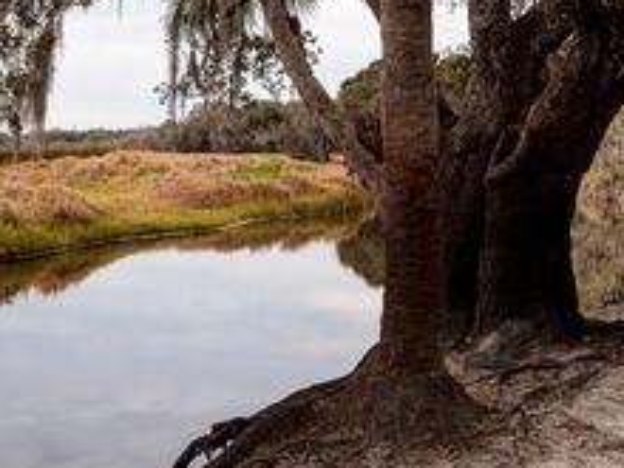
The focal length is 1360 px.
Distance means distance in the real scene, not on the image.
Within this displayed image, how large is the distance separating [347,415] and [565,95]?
332 cm

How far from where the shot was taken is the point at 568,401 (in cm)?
823

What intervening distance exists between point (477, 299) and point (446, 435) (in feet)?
11.6

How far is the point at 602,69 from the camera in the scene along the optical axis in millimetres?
9268

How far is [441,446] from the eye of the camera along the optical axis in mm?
7095

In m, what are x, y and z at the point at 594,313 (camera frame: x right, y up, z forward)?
(2.92, -0.83, 13.97)

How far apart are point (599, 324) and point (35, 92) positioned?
5.24 metres

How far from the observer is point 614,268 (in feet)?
70.3

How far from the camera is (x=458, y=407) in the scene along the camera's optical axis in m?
7.41

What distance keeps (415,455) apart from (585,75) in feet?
11.6

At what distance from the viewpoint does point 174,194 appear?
133 feet

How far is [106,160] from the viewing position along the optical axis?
2038 inches

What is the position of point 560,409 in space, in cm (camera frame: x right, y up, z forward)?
(148, -105, 800)

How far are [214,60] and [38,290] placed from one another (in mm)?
8906

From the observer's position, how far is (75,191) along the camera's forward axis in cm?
3777

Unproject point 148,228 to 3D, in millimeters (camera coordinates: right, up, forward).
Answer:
(-4230, 128, 35496)

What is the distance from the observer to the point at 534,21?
33.6ft

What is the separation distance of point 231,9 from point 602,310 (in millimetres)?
4896
